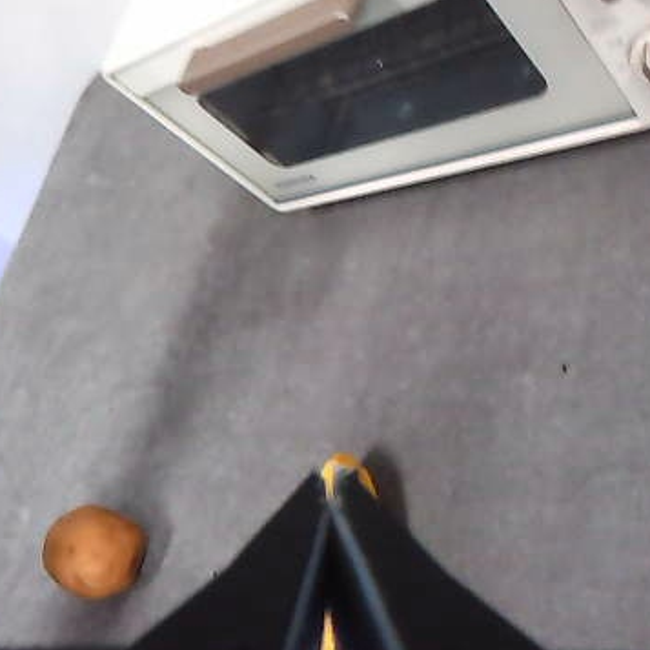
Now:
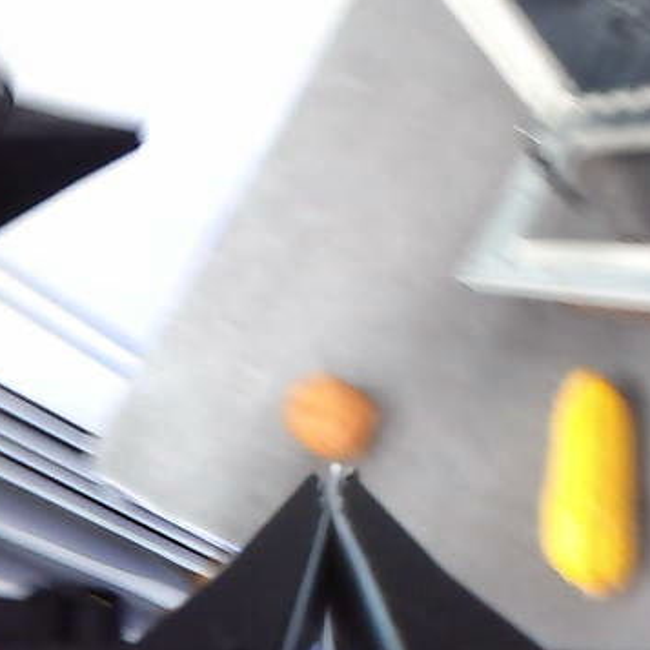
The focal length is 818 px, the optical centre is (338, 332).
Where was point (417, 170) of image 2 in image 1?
[164, 265]
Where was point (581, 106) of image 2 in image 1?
[294, 184]
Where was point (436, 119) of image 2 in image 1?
[176, 211]
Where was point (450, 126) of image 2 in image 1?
[190, 216]
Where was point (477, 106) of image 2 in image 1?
[213, 193]
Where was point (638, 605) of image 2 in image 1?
out of view
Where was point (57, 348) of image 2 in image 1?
out of view
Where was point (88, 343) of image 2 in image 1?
out of view
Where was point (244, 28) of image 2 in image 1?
out of view
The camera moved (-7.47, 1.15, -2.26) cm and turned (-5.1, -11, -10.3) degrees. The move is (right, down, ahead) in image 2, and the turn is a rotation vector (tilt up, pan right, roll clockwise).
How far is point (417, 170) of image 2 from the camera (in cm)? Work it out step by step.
Same point in image 1: (164, 265)
Lens distortion: small
Without the rotation = (164, 265) rotated by (5.1, 11, 10.3) degrees = (343, 177)
Parallax in x = 343 - 417 = -74 px
Pixels from centre = 343 - 338 = 5 px
Depth = (focal length * move right - pixels from centre * move ahead) / parallax = (818 * (-7.47) - 5 * (-2.26)) / (-74) = (-6110.46 - (-11.3)) / (-74) = -6099.16 / (-74) = 82.4 cm
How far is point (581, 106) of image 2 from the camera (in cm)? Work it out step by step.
Same point in image 1: (294, 184)
Lens distortion: small
Without the rotation = (294, 184) rotated by (5.1, 11, 10.3) degrees = (487, 114)
Parallax in x = 487 - 581 = -94 px
Pixels from centre = 487 - 338 = 149 px
Depth = (focal length * move right - pixels from centre * move ahead) / parallax = (818 * (-7.47) - 149 * (-2.26)) / (-94) = (-6110.46 - (-336.74)) / (-94) = -5773.72 / (-94) = 61.4 cm
